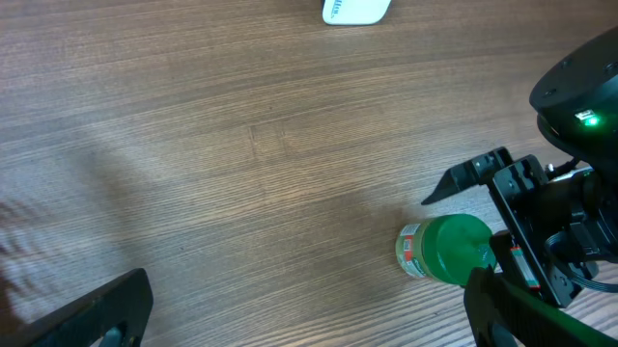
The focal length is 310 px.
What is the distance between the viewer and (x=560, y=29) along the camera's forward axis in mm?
511

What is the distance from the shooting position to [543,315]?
0.214 ft

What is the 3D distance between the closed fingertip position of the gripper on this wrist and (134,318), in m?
0.049

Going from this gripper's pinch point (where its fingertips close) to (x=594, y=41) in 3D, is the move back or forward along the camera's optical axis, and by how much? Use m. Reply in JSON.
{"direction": "forward", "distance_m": 0.070}

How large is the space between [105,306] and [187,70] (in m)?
0.342

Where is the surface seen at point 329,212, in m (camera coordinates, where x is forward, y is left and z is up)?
(0.357, -0.023, -0.043)

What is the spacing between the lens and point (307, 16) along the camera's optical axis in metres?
0.417

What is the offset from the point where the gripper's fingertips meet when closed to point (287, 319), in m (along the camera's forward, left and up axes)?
(0.225, 0.022, -0.115)

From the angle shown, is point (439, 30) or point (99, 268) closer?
point (99, 268)

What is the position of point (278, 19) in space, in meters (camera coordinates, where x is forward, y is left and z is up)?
(0.407, 0.041, 0.203)

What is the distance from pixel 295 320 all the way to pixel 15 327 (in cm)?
25.1

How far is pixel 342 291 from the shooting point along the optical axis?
339 millimetres

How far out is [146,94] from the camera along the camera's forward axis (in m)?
0.349

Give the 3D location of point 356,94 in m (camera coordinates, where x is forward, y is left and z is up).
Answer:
(0.402, -0.060, 0.103)

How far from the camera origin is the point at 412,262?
32.1 cm

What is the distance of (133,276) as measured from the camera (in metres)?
0.087

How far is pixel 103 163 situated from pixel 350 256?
0.280 metres

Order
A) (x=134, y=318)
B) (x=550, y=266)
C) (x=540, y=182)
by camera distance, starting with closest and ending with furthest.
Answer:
(x=134, y=318) < (x=550, y=266) < (x=540, y=182)

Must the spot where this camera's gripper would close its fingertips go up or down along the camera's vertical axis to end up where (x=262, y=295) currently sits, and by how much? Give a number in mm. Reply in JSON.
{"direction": "down", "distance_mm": 91}

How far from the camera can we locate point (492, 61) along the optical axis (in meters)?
0.464

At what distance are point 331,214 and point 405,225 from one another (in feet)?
0.297

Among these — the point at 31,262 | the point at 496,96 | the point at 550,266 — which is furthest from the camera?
the point at 496,96

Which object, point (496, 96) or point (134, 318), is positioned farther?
point (496, 96)

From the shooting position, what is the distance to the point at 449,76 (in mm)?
440

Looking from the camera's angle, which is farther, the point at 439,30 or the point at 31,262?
the point at 439,30

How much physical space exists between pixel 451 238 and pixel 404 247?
2.42 inches

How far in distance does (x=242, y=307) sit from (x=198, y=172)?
15.0 centimetres
